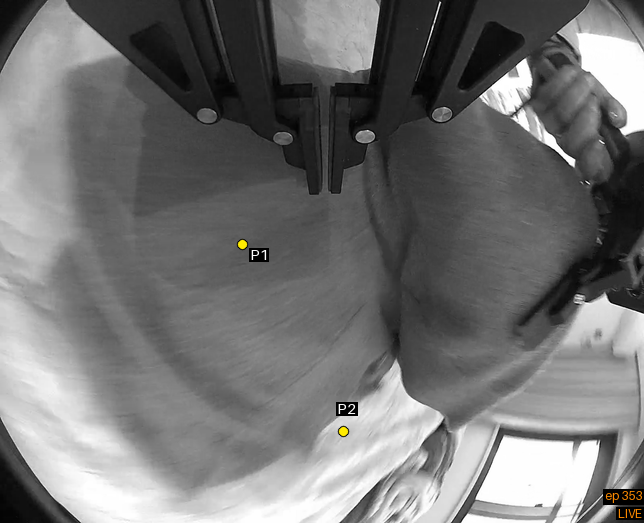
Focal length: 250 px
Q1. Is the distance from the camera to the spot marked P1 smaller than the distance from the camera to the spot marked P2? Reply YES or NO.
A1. YES

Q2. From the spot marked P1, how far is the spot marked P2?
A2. 23.2 centimeters

